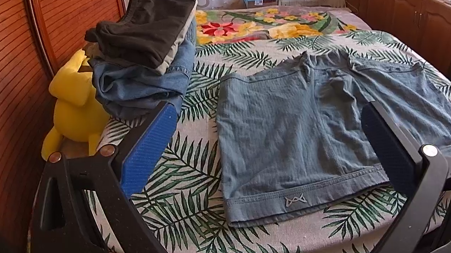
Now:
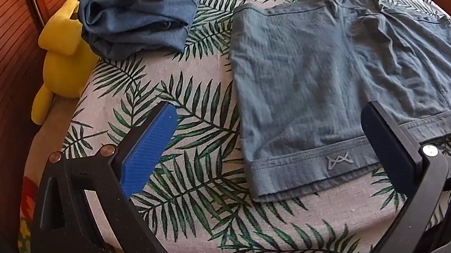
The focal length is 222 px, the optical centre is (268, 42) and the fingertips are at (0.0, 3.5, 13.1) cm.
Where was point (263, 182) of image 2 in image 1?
[235, 213]
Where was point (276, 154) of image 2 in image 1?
[246, 194]
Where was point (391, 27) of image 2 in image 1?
[357, 85]
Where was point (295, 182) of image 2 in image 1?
[259, 215]
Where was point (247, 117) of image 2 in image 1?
[227, 168]
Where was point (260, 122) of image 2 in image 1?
[237, 171]
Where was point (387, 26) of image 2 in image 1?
[353, 85]
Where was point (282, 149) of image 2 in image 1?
[251, 191]
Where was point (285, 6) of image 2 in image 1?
[265, 72]
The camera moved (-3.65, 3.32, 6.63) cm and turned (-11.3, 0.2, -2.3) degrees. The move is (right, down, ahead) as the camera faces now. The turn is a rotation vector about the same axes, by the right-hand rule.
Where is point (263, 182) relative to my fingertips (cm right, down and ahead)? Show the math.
Match in image 1: (235, 213)
Lens distortion: too large to triangulate
Estimated depth ~ 13.8 cm
Right of the camera ~ -0.3 cm
Down from the camera ~ 10.2 cm
From the fingertips = (right, down, depth) - fingertips = (-0.3, 10.2, 13.8) - (0.0, 3.5, 13.1) = (-0.3, 6.7, 0.7) cm
Between the fingers? no
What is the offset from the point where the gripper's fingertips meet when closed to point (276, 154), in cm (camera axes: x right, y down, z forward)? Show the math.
Match in image 1: (246, 194)
Lens distortion: too large to triangulate
Estimated depth ~ 16.2 cm
Right of the camera ~ 0.7 cm
Down from the camera ~ 9.0 cm
From the fingertips = (right, down, depth) - fingertips = (0.7, 9.0, 16.2) - (0.0, 3.5, 13.1) = (0.7, 5.5, 3.1) cm
Between the fingers? no
